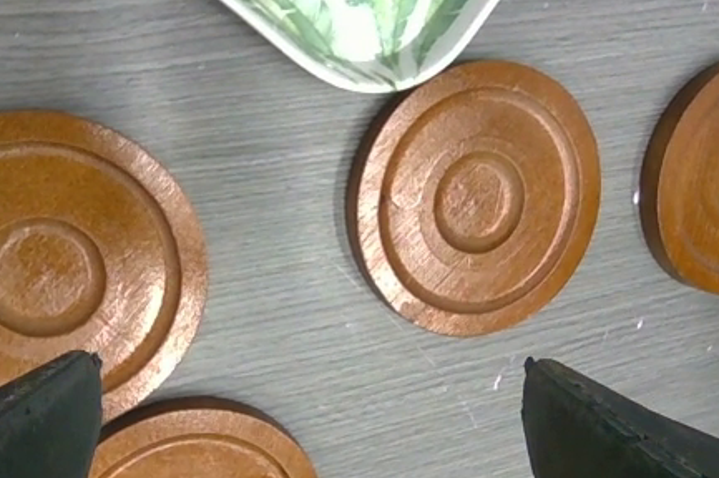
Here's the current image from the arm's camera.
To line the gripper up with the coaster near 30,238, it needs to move 93 millimetres to the left.
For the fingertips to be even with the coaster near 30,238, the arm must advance 79 millimetres.
